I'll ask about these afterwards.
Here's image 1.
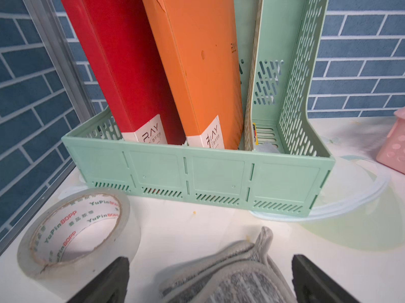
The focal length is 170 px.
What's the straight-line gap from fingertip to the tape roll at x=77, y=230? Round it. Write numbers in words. Nineteen centimetres
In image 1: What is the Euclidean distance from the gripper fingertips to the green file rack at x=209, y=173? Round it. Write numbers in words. Twelve centimetres
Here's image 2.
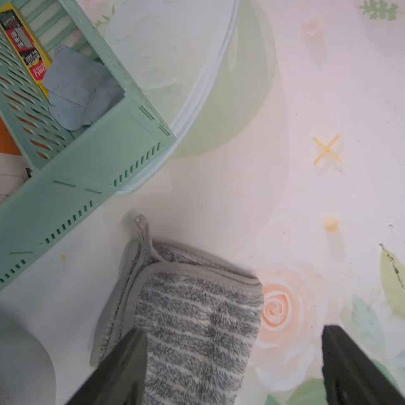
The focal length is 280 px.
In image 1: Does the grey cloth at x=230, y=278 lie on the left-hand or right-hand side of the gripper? Right
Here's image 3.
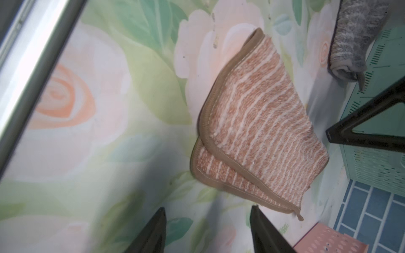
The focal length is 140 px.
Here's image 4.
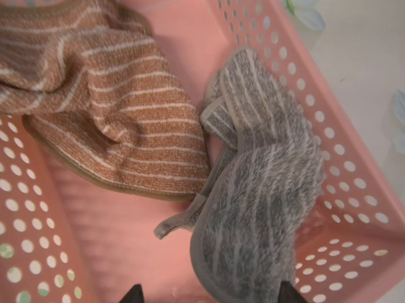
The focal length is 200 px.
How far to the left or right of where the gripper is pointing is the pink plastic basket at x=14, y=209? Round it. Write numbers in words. Left by fourteen centimetres
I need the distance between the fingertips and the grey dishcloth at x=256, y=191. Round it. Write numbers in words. Eight centimetres
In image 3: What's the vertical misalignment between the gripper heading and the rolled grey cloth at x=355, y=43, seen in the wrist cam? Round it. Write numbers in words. Up by ten centimetres
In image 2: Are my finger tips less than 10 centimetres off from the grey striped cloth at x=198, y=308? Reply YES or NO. NO
